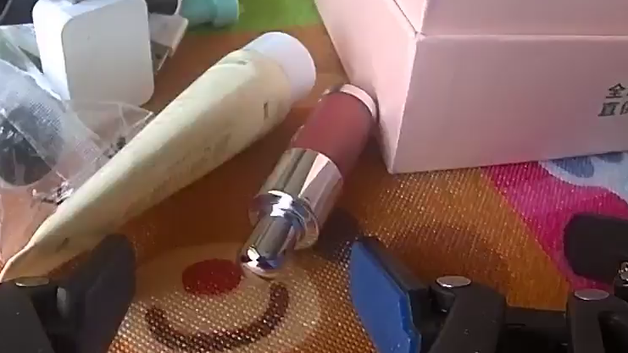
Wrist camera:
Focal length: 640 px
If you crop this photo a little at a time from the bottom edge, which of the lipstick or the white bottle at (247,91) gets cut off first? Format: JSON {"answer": "the lipstick"}
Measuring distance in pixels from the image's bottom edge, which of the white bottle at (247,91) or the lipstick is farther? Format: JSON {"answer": "the white bottle"}
